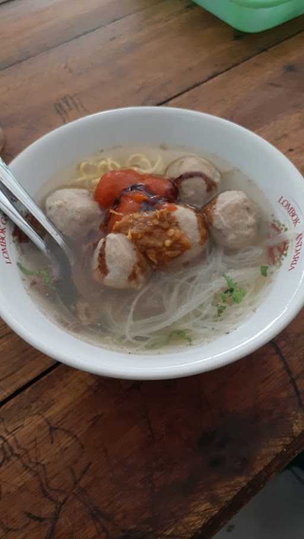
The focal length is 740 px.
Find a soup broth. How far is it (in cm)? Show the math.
Location: (166, 286)
Edges: (22, 270), (275, 272)
Size in pixels = √((275 - 22)² + (272 - 270)²) = 253 px
Physical size ≈ 15.3 cm
Distance = focal length × physical size / size in pixels = 740 × 15.3 / 253 = 44.8 cm
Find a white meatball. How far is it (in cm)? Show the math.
Location: (232, 220)
Edges: (222, 192), (242, 247)
Size in pixels = √((242 - 222)² + (247 - 192)²) = 59 px
Physical size ≈ 3.6 cm
Distance = focal length × physical size / size in pixels = 740 × 3.6 / 59 = 45.2 cm
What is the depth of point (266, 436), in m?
0.414
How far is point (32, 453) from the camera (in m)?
0.413
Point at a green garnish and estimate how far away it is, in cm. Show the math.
Location: (170, 337)
Edges: (148, 346), (187, 334)
Size in pixels = √((187 - 148)² + (346 - 334)²) = 41 px
Physical size ≈ 2.3 cm
Distance = focal length × physical size / size in pixels = 740 × 2.3 / 41 = 41.5 cm
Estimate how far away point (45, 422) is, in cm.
42.2
